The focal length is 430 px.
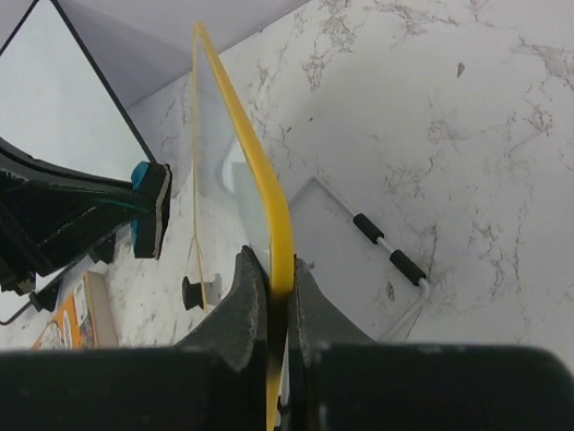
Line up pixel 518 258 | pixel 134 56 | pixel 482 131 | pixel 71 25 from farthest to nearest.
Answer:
1. pixel 134 56
2. pixel 71 25
3. pixel 482 131
4. pixel 518 258

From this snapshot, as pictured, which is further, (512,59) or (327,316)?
(512,59)

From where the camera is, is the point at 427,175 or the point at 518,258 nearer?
the point at 518,258

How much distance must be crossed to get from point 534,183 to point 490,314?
0.083 m

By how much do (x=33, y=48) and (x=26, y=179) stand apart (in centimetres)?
39.8

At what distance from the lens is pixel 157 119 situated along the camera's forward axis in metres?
0.643

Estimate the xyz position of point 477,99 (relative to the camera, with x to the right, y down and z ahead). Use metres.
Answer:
(0.135, -0.082, 0.300)

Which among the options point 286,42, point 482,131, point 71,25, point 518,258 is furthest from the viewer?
point 71,25

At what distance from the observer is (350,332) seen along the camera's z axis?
8.5 centimetres

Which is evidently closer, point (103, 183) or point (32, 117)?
point (103, 183)

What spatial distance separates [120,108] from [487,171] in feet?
1.384

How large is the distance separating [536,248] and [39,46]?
0.606 metres

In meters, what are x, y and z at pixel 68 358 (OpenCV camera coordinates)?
(-0.018, 0.012, 0.035)

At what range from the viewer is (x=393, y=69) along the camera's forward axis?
36.3 centimetres

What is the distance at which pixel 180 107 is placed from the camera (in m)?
0.607

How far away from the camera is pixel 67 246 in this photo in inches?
11.41

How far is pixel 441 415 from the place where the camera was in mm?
32

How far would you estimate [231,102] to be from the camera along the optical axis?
0.555 ft

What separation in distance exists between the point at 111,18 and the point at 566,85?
532 mm

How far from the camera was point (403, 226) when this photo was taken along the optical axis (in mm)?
303

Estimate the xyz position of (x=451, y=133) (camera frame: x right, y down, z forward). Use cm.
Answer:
(11.8, -5.9, 30.4)

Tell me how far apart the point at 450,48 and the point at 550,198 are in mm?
151

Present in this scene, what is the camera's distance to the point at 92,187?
28.9 centimetres
